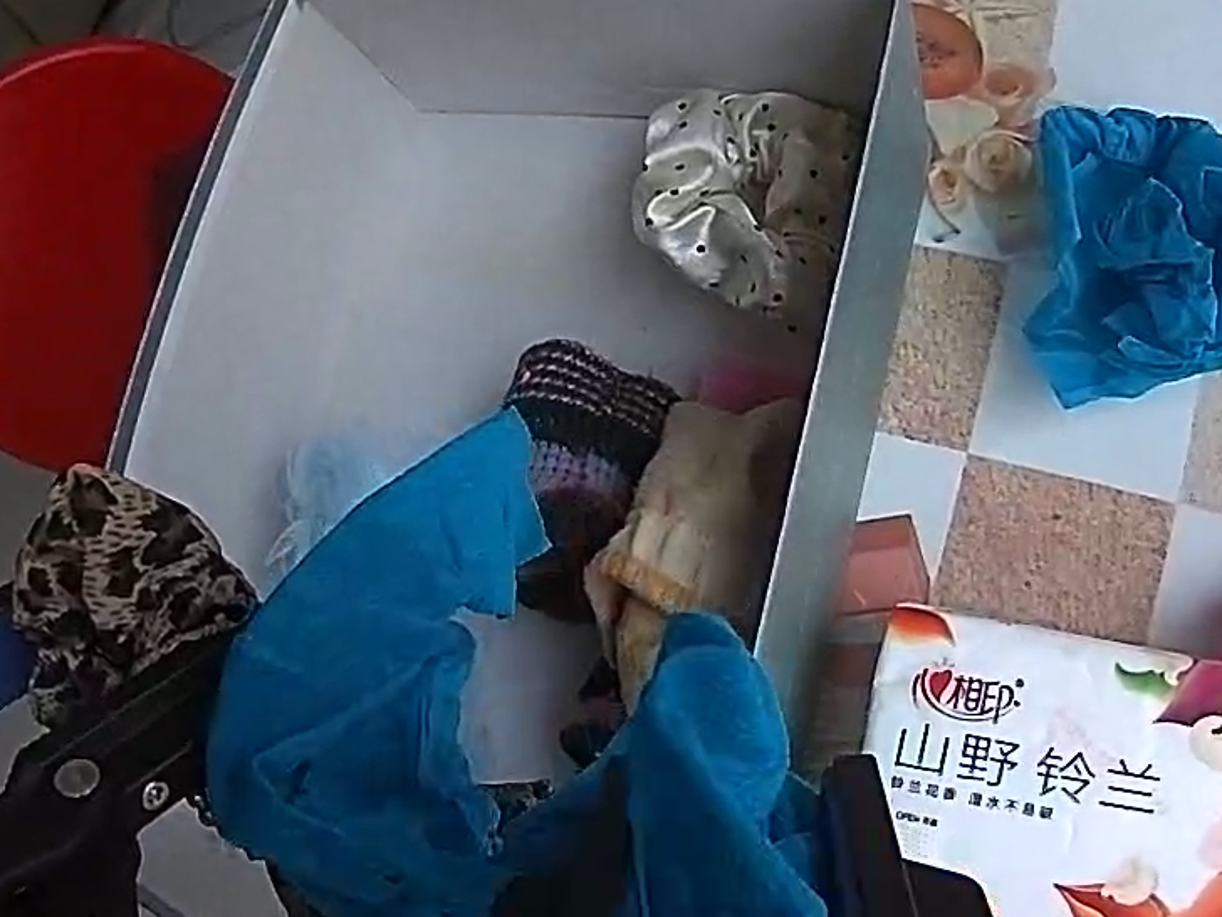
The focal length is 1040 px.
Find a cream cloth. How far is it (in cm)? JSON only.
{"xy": [700, 518], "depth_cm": 24.8}
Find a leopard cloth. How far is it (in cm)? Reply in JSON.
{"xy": [131, 580], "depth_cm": 13.4}
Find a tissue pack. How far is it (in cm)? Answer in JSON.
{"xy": [1154, 817], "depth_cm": 22.0}
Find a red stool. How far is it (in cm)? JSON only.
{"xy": [62, 229], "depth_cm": 60.1}
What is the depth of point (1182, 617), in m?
0.29
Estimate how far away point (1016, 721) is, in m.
0.23
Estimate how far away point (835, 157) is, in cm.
30.1
